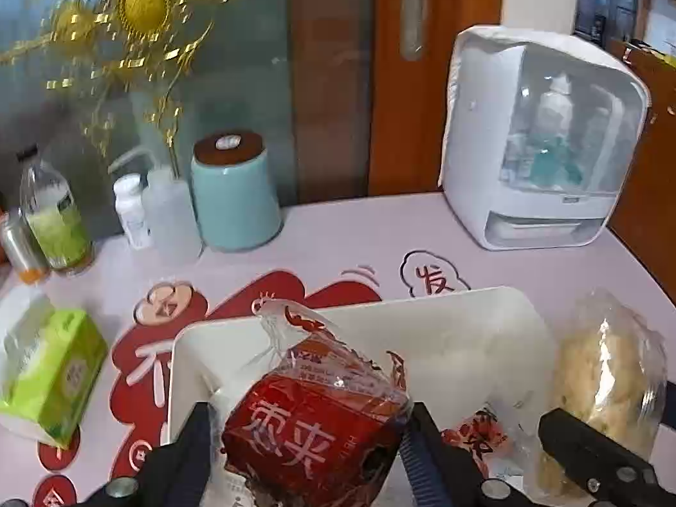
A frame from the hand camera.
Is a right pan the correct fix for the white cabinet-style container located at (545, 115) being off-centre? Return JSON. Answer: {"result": "yes"}
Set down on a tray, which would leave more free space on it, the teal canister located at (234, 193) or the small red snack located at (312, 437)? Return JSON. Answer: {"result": "the small red snack"}
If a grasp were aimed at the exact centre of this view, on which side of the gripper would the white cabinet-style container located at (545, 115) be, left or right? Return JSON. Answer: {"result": "right"}
